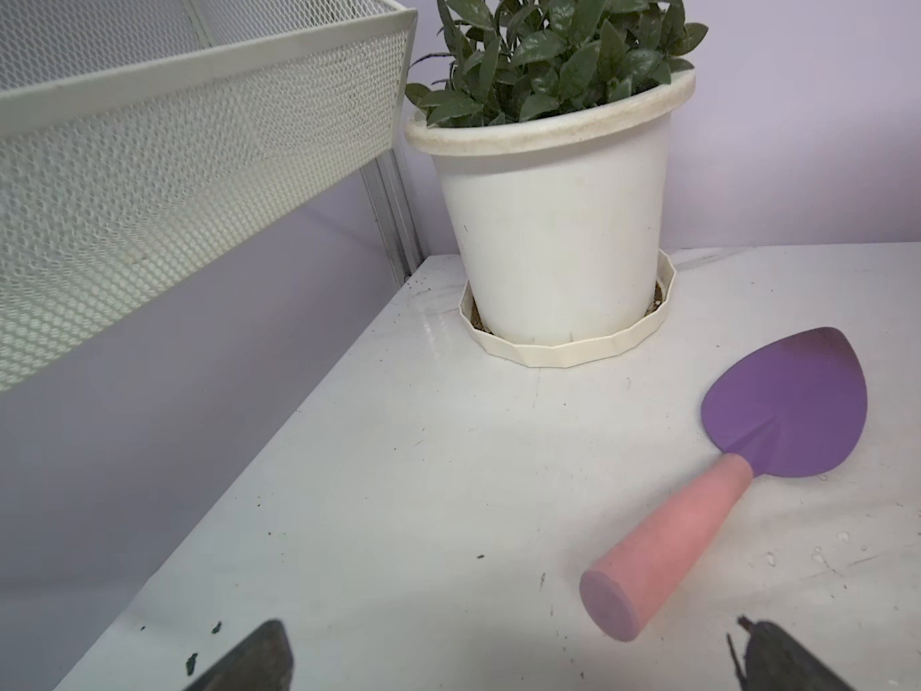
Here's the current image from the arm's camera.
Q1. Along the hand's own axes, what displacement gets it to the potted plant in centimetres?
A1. right 0.8, up 9.6, forward 17.1

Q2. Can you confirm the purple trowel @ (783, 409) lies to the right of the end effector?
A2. Yep

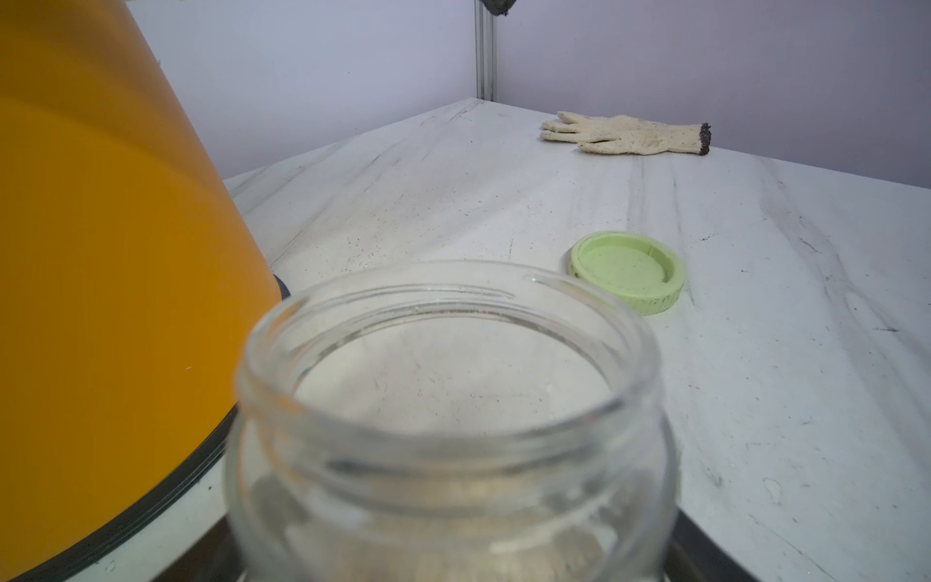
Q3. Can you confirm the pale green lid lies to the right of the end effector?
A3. Yep

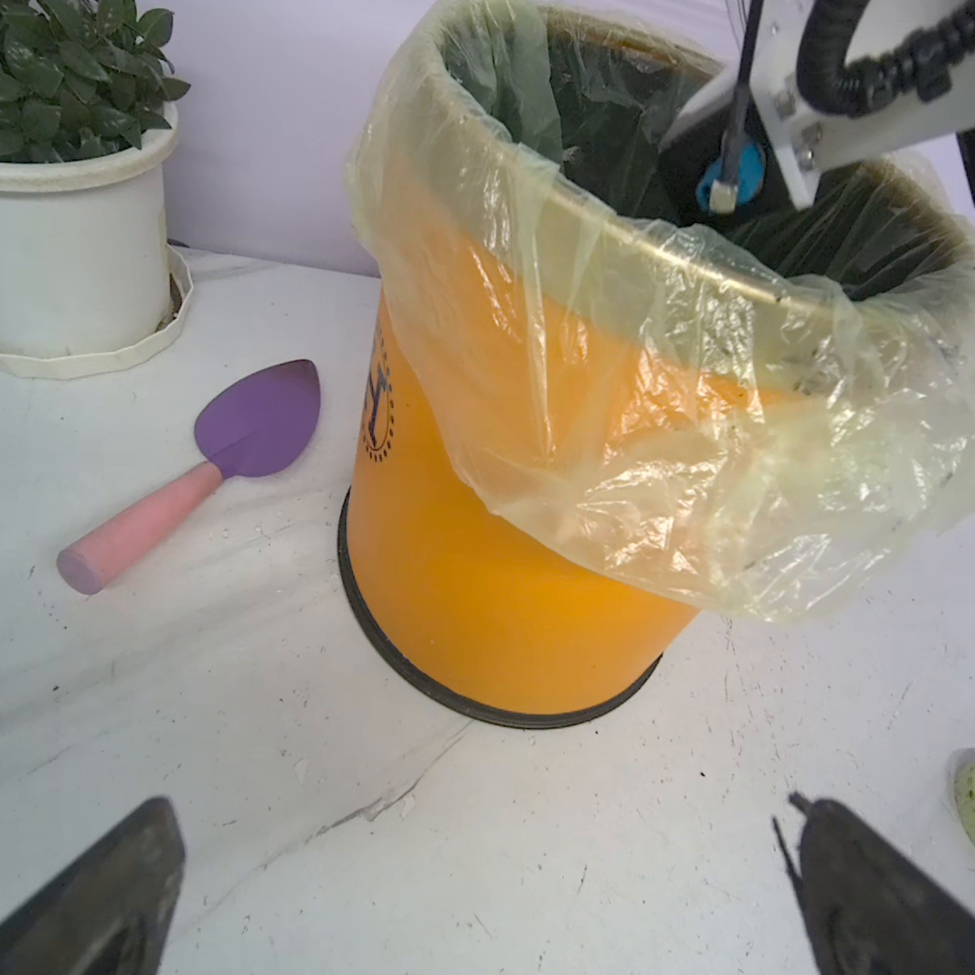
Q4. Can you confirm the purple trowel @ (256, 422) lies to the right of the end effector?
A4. Nope

